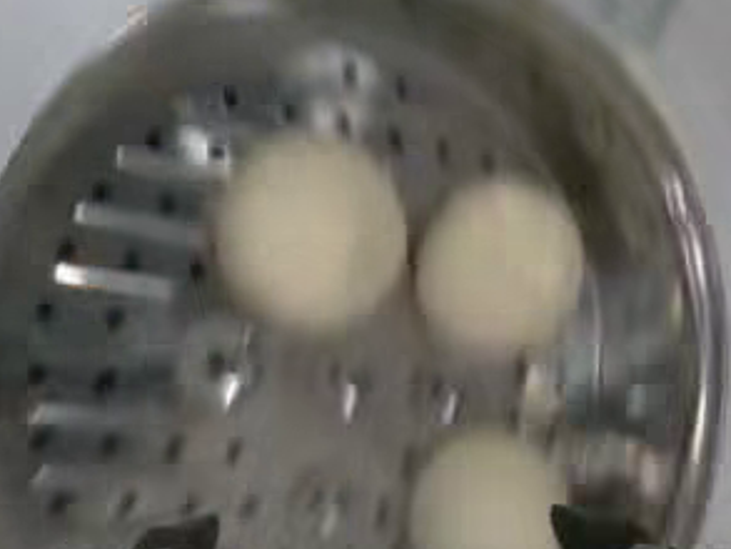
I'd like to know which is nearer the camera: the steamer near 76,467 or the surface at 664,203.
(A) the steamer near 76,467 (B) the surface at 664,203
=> A
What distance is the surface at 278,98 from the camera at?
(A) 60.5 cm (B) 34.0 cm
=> B
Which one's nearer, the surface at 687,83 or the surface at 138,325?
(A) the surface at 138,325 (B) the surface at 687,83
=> A
